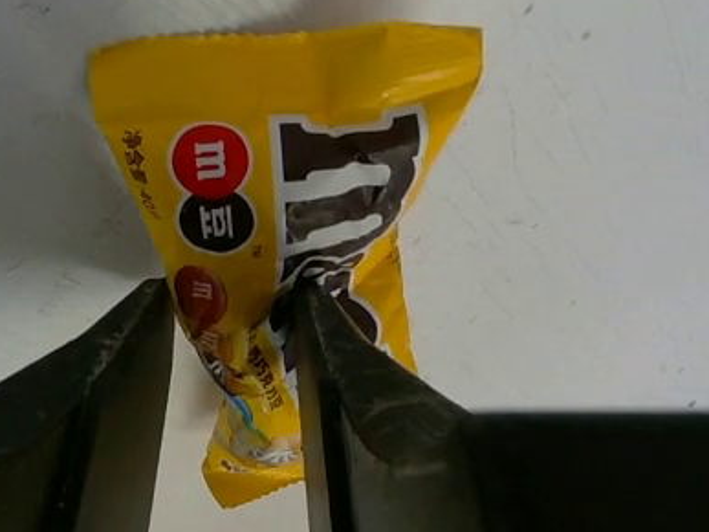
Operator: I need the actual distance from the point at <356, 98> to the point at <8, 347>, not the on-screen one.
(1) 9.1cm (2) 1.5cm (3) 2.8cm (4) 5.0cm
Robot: 1
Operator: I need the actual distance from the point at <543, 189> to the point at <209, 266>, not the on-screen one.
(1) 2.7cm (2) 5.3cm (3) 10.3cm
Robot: 3
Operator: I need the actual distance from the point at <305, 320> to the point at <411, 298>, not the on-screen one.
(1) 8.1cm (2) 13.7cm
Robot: 1
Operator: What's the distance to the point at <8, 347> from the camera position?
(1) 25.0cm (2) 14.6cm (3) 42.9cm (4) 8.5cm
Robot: 2
